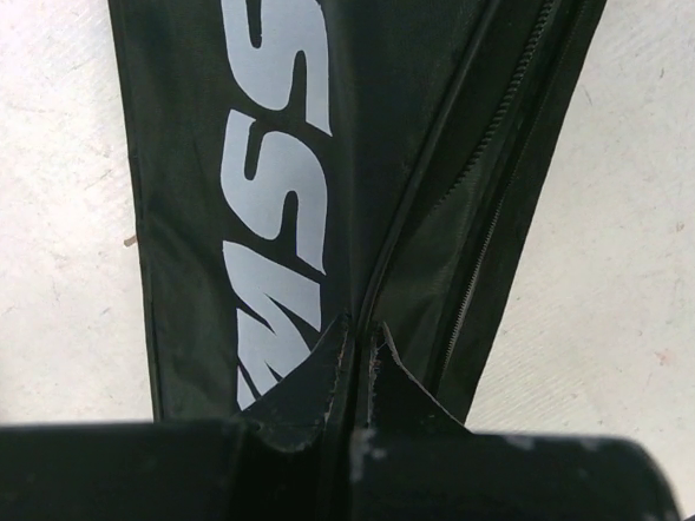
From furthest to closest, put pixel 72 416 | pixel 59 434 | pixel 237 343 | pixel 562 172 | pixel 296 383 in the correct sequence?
1. pixel 72 416
2. pixel 237 343
3. pixel 562 172
4. pixel 296 383
5. pixel 59 434

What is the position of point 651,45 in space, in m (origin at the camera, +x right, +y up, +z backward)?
(0.139, 0.098, -0.225)

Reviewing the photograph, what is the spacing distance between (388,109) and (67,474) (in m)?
0.199

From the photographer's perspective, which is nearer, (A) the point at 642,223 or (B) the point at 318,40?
(B) the point at 318,40

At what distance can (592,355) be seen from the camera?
277 millimetres

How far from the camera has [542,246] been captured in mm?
256

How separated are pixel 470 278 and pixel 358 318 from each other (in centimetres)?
13.0

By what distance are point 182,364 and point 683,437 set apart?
11.78 inches

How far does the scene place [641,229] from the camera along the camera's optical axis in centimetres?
25.4

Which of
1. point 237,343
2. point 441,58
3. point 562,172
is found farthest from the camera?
point 237,343

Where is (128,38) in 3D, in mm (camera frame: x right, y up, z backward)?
(-93, 95, -224)

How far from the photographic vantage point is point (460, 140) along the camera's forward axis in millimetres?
227

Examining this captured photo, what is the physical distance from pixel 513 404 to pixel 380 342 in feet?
0.659

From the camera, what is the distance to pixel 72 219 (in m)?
0.250

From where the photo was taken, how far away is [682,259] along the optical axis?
0.850 ft

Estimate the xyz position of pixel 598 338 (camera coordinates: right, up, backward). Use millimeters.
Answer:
(140, -44, -274)

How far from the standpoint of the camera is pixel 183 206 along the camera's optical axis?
0.810 ft

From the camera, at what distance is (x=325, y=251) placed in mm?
236

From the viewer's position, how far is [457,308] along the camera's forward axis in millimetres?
261

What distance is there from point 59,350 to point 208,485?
280 mm

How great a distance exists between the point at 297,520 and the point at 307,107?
19.9 cm

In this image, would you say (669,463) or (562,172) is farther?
(669,463)

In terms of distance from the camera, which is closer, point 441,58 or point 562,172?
point 441,58
